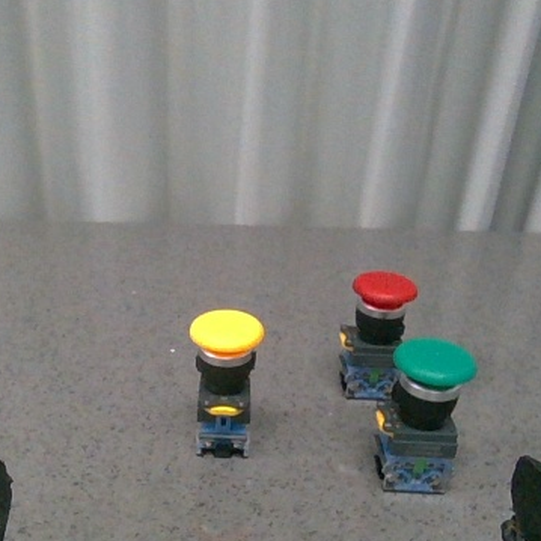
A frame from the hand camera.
[request] Which way must the camera pan, right or left, for the red button at <383, 288> to leave the frame without ever passing the middle?
[reply] left
[request] Is a rightward sweep from the image centre the one that risks meeting the red button at <383, 288>?
[reply] yes
[request] Pushing the green-capped button at <433, 362> leftward: does that bring it nearer the image centre?
[reply] yes
[request] Suppose the green-capped button at <433, 362> gets towed away from the yellow cap at <219, 332>. Which side of the green-capped button at <433, 362> is at the front, right or left?
[reply] right
